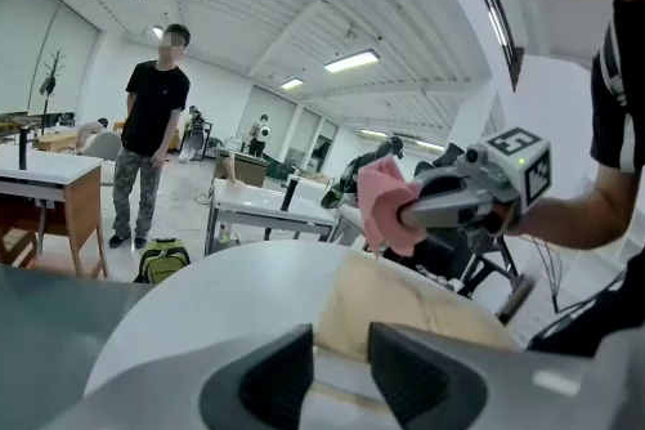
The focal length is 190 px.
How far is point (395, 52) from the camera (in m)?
2.11
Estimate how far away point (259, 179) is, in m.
3.08
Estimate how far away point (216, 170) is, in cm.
261.7
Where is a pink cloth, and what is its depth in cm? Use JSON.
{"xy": [383, 188], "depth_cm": 18.0}
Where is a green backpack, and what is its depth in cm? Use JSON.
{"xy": [166, 258], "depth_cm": 90.1}
